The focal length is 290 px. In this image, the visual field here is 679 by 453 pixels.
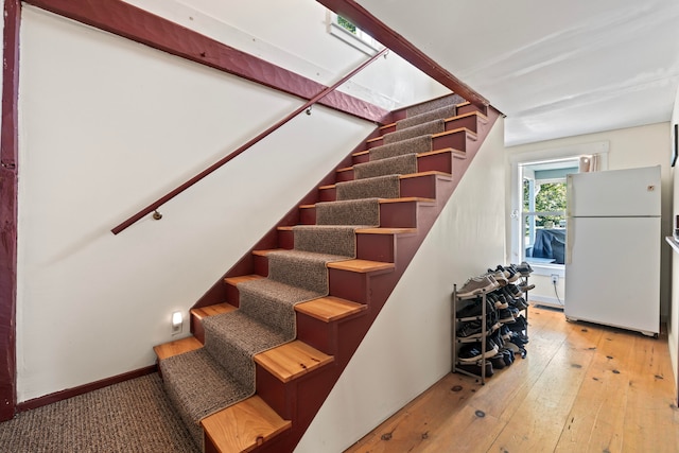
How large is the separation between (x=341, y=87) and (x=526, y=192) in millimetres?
3166

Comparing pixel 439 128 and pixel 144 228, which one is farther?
pixel 439 128

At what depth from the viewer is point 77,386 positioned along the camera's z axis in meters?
1.55

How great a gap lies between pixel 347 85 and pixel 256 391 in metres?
2.67

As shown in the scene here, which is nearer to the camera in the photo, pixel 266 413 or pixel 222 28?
pixel 266 413

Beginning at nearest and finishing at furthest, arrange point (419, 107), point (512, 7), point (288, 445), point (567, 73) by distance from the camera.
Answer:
point (288, 445)
point (512, 7)
point (567, 73)
point (419, 107)

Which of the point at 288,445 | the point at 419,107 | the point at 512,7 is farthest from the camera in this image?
the point at 419,107

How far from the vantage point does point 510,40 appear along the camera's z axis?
5.19 ft

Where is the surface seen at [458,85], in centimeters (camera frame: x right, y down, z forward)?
(84, -100, 203)

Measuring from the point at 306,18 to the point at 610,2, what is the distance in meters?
2.18

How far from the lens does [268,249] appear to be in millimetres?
2309

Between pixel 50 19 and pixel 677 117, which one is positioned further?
pixel 677 117

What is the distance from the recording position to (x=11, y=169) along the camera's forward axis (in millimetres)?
1346

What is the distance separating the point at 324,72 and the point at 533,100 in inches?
71.2

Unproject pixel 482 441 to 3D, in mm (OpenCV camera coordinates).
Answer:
(703, 1060, 1412)

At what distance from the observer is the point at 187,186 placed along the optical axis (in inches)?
68.0

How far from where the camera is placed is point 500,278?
209 cm

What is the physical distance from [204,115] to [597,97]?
3.05 metres

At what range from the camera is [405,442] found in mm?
1407

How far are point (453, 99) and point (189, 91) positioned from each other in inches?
91.6

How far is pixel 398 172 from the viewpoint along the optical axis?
227cm

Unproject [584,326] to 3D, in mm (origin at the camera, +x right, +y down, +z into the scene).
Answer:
(2508, 1023, 2941)

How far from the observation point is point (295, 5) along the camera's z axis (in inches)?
98.8
